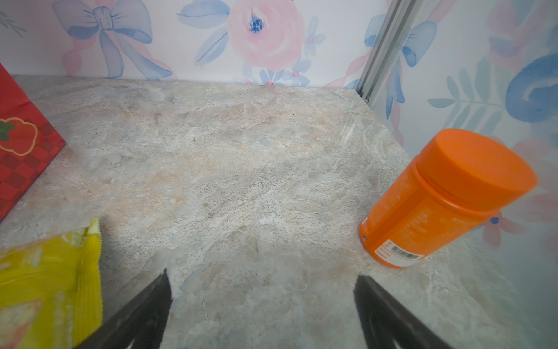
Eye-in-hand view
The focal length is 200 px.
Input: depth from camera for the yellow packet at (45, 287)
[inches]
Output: Maybe 4.3 in.
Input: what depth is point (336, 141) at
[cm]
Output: Estimated at 29.3 cm.
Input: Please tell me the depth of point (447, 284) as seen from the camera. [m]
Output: 0.174 m, roughly.
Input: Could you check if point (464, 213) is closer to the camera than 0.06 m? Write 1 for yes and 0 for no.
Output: 0
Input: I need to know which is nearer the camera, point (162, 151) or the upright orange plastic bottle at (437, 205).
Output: The upright orange plastic bottle at (437, 205) sits closer.
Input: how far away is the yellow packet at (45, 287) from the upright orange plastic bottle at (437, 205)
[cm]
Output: roughly 23.4 cm
